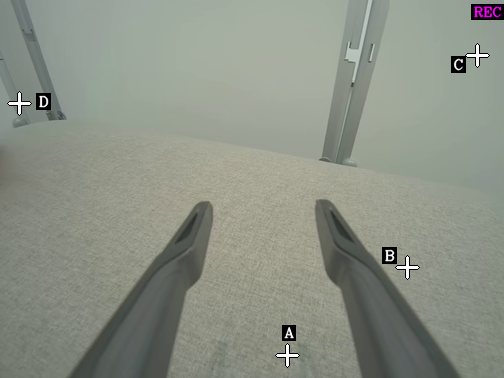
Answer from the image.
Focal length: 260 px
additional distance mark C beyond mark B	0.239 meters
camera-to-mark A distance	0.147 meters
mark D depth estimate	0.749 meters
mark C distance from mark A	0.582 meters
